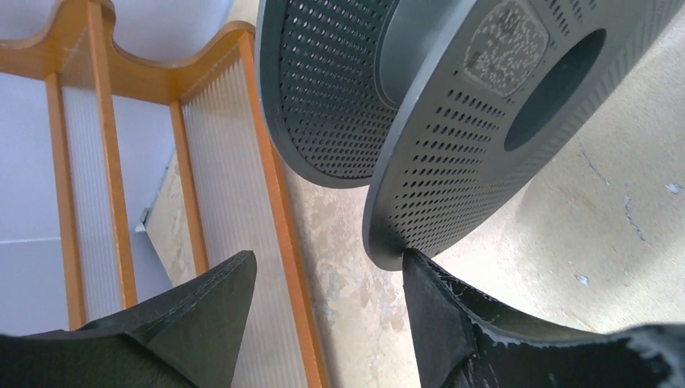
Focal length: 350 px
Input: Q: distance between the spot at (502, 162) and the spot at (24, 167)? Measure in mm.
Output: 567 mm.
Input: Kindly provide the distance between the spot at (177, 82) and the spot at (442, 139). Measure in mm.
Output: 442 mm.
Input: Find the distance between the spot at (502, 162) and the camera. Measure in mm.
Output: 137 mm.
